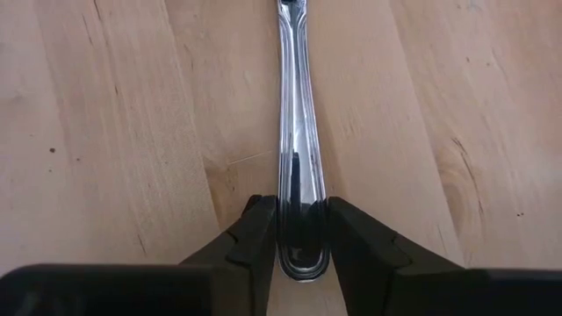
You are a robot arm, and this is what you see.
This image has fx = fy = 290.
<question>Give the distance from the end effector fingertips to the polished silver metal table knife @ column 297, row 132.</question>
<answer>Approximately 2.9 centimeters.</answer>
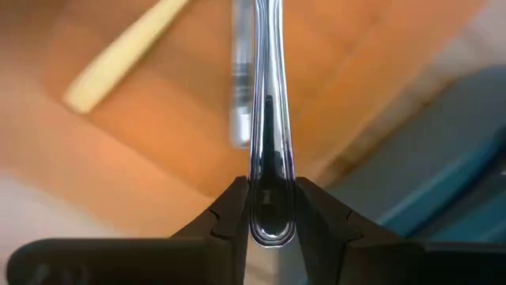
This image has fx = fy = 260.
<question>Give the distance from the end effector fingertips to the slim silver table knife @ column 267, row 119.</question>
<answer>Approximately 2.9 centimeters.</answer>
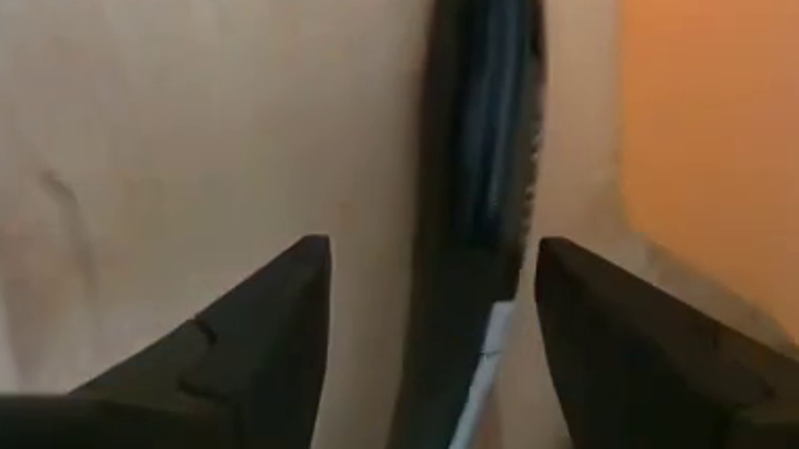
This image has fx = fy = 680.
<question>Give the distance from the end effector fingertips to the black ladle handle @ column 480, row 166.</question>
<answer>Approximately 2.0 centimeters.</answer>
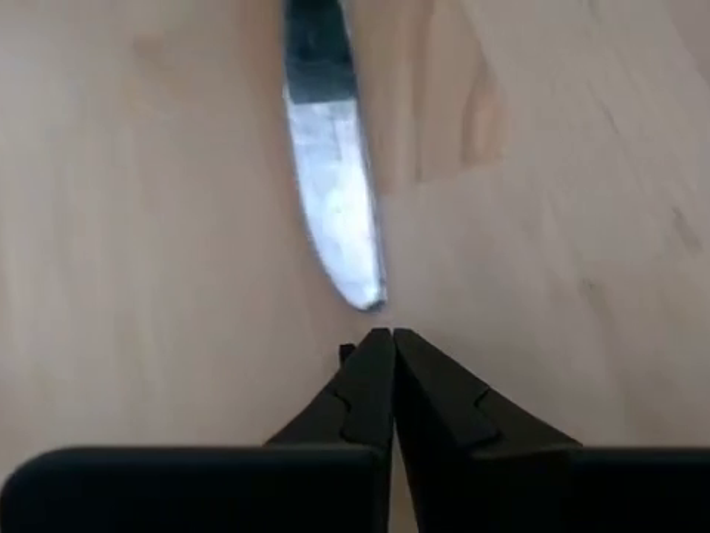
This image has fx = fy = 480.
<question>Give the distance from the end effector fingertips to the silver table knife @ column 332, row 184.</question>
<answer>Approximately 4.2 centimeters.</answer>
